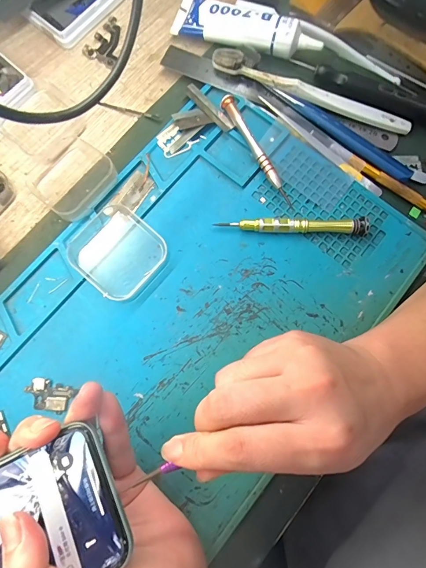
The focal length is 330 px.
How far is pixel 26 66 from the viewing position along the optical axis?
0.311 metres

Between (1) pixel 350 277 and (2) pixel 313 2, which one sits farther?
(2) pixel 313 2

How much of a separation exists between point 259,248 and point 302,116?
0.127 meters

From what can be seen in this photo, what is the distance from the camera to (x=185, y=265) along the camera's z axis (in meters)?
0.274

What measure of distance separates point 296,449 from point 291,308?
135 millimetres

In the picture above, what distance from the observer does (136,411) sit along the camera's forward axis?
252 mm

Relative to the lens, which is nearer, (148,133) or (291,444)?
(291,444)

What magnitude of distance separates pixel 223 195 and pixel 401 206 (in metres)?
0.155

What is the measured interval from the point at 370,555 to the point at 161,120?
40.3cm

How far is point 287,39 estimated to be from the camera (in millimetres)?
288

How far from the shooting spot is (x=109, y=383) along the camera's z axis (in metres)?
0.255

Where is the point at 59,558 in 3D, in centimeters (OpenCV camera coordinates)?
(-7.5, 13.4, 16.1)

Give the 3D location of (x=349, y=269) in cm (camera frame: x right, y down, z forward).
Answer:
(11.4, -1.2, 27.5)

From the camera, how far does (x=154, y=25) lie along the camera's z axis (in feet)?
1.065

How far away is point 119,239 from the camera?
10.85 inches

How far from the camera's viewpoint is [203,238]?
27.8 centimetres

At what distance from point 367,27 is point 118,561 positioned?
45.3 centimetres

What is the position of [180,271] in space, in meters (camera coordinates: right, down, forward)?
(-0.027, -0.010, 0.273)

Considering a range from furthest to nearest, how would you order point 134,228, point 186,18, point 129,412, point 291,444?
point 186,18
point 134,228
point 129,412
point 291,444

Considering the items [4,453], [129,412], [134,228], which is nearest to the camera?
[4,453]

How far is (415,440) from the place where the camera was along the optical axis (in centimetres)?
32.0

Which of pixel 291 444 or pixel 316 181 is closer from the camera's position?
pixel 291 444

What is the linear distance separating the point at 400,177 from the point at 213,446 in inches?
10.38
